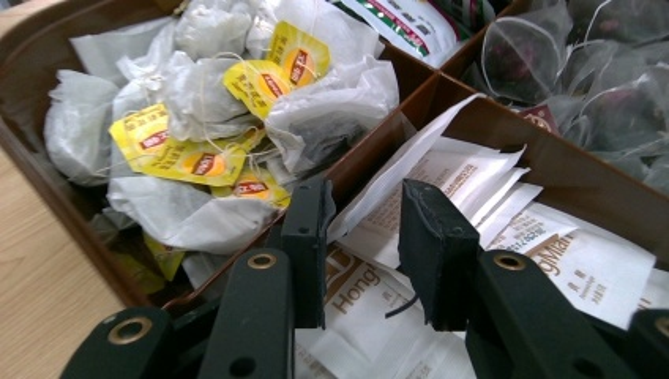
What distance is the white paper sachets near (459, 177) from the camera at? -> about 0.126m
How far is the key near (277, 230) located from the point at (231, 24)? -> no key in this image
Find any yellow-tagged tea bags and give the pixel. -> (220, 119)
